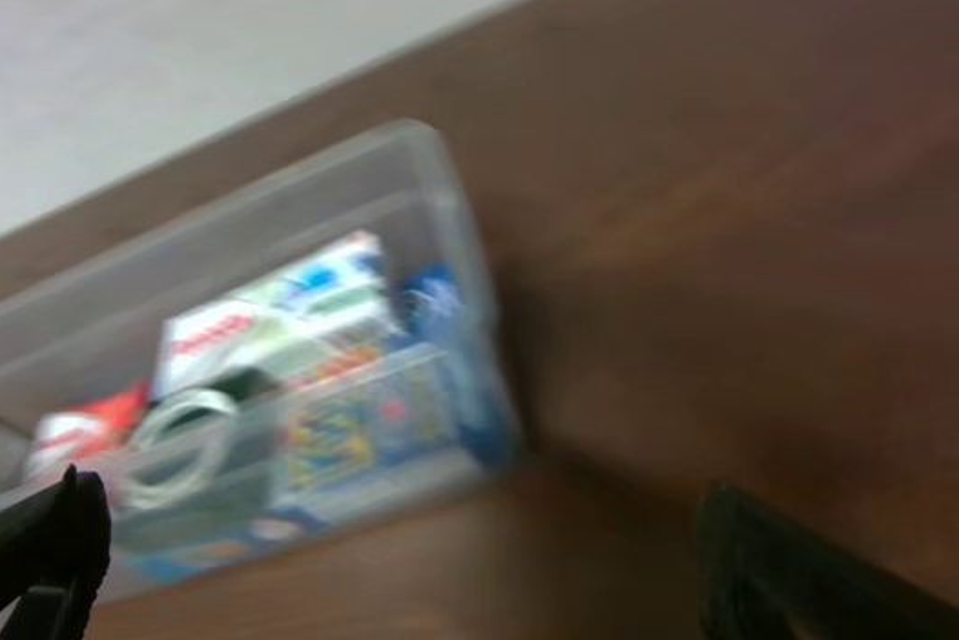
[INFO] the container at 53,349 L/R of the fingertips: left
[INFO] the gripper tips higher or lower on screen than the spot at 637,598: higher
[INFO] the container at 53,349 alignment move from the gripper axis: left: 193 mm, then down: 84 mm
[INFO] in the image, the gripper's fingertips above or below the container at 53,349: below
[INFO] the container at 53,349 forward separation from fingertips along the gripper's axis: 214 mm
